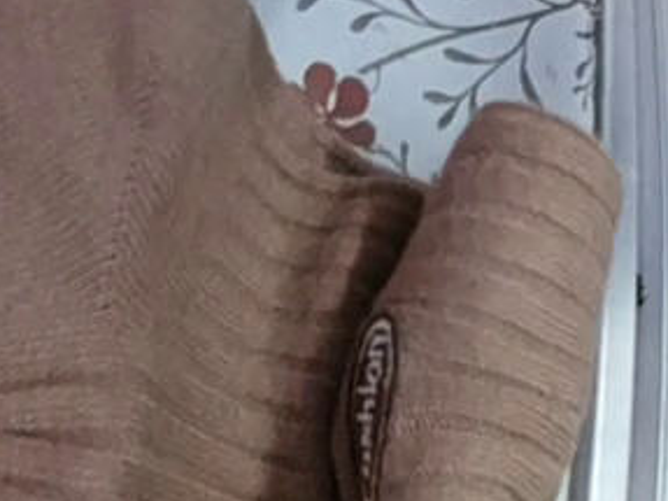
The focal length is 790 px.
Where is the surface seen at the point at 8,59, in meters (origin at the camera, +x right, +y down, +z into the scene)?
(-0.039, -0.021, 0.086)

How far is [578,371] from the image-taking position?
0.324 feet

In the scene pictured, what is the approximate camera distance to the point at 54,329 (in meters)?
0.081

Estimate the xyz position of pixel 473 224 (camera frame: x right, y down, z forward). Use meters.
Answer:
(0.018, -0.003, 0.100)

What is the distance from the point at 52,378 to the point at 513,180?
0.203ft

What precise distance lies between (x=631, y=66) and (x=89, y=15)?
0.131 m

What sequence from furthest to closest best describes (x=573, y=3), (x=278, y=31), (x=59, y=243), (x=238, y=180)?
(x=573, y=3) > (x=278, y=31) > (x=238, y=180) > (x=59, y=243)

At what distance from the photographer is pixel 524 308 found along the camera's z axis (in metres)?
0.097

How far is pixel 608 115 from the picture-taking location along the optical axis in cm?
16.4

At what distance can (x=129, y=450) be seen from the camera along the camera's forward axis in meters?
0.084

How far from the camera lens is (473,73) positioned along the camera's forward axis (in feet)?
0.490

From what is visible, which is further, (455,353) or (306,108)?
(306,108)

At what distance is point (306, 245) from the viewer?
11.1 cm

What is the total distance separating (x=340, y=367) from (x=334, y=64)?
0.056 meters

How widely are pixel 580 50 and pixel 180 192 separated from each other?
11.0 cm

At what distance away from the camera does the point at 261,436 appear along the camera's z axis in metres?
0.100

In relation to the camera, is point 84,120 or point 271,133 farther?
point 271,133

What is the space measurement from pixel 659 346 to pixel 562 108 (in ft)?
0.174

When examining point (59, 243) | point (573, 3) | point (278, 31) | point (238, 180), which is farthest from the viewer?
point (573, 3)

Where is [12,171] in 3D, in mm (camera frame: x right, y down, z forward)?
(-36, -8, 83)

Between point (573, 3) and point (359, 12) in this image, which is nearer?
point (359, 12)

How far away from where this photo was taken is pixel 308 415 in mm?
103
